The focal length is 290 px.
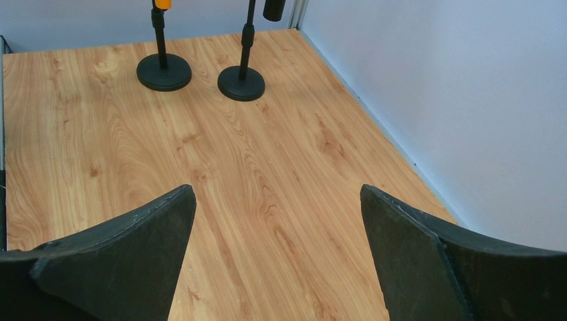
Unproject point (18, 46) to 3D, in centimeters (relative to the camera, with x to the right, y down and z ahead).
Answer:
(-57.9, -24.8, 62.8)

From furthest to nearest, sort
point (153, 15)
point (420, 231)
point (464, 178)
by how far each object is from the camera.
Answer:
point (464, 178) > point (153, 15) > point (420, 231)

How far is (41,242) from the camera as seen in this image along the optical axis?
39.7cm

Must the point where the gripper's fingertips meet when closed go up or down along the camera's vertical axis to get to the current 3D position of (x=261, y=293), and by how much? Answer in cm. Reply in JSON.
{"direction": "down", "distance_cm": 17.8}

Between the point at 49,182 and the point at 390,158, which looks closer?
the point at 49,182

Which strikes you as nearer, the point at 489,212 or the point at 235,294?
the point at 235,294

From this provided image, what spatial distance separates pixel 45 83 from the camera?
21.94 inches

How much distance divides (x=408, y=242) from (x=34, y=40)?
851 millimetres

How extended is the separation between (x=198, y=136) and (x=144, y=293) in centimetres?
48.7

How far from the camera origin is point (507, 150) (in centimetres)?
48.1

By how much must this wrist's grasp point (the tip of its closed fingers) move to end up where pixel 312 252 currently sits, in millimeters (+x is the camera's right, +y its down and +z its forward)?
(58, 135, 321)

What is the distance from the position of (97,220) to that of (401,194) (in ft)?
1.778

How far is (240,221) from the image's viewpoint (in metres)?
0.476

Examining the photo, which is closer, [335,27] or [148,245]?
[148,245]

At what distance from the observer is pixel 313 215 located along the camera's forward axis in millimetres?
511

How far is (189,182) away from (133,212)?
0.408 meters

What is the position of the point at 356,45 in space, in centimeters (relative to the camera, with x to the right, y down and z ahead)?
(19.1, -28.4, 71.9)

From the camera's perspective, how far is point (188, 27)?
0.770 meters

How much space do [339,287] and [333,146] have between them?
0.942 ft

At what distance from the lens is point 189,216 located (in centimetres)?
14.0

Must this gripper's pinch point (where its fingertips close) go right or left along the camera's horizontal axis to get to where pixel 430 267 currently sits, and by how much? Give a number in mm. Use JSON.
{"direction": "right", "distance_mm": 50}

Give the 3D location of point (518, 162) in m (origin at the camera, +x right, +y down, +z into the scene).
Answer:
(0.394, 0.007, 0.471)

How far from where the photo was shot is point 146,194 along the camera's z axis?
0.469 meters

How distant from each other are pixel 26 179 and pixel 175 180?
22.1 centimetres

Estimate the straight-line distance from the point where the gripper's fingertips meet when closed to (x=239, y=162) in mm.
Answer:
401

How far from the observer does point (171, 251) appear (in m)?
0.117

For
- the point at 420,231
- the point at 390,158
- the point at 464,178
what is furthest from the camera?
the point at 390,158
